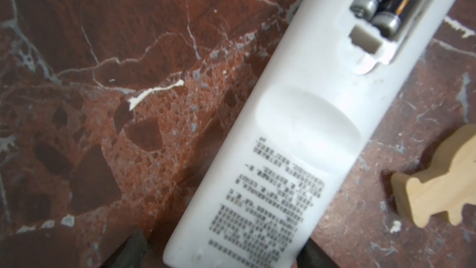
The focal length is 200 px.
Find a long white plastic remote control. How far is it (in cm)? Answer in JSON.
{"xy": [335, 74], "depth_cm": 7.5}
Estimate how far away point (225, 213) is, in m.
0.08
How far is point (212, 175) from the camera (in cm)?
8.0
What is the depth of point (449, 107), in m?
0.10
